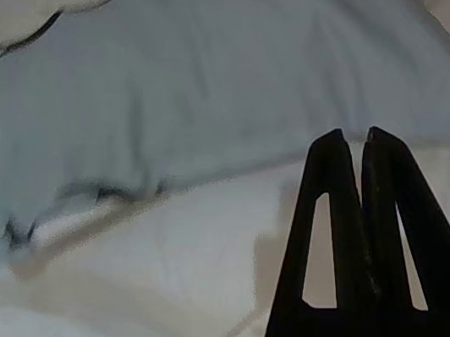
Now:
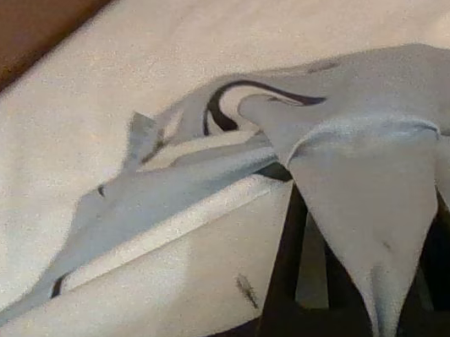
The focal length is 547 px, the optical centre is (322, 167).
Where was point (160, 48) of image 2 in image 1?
out of view
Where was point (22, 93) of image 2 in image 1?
out of view
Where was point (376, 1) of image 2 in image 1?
out of view
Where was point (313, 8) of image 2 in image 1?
out of view
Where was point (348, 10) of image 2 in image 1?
out of view
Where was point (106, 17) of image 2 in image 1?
out of view
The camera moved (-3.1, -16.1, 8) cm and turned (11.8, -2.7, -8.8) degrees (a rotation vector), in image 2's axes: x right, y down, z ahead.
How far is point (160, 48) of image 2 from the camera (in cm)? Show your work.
In image 1: out of view, so can't triangulate
Estimated depth: about 68.1 cm
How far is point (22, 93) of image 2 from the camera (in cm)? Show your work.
In image 1: out of view, so can't triangulate
Estimated depth: about 64.4 cm
